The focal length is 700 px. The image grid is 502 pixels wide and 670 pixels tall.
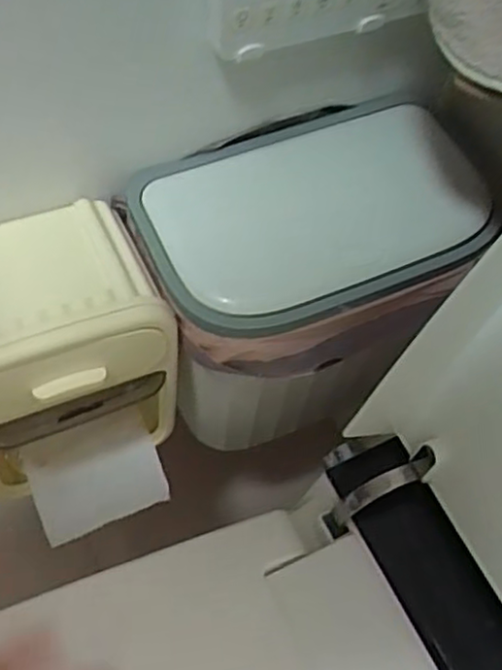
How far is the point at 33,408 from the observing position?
0.471 meters

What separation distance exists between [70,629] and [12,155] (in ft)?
0.990

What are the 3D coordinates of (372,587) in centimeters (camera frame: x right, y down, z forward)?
(8.4, 17.6, 48.7)

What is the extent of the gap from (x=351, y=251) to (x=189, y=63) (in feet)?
0.548

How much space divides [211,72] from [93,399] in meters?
0.239

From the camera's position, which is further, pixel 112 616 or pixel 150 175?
pixel 150 175

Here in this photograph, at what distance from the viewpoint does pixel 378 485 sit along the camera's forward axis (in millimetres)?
497

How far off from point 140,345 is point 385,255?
18.2 cm

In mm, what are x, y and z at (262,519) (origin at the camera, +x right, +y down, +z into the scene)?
(8, 135, 510)

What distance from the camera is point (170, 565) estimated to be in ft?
1.538

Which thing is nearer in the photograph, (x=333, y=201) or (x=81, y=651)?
(x=81, y=651)

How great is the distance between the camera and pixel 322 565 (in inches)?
19.60

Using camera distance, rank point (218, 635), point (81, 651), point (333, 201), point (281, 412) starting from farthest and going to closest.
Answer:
point (281, 412) → point (333, 201) → point (218, 635) → point (81, 651)

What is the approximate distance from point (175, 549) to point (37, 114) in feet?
0.988

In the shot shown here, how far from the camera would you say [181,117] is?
1.618 ft

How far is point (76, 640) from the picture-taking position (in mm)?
413

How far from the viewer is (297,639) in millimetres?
472

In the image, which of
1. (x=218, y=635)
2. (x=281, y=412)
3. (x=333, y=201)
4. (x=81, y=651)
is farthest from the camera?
(x=281, y=412)

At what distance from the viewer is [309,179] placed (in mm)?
524

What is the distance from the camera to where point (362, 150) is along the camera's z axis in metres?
0.529

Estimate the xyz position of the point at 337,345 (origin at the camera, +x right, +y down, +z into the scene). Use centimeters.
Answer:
(6.4, 0.8, 52.3)

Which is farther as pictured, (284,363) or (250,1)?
(284,363)

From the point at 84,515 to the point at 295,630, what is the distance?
19.9 centimetres
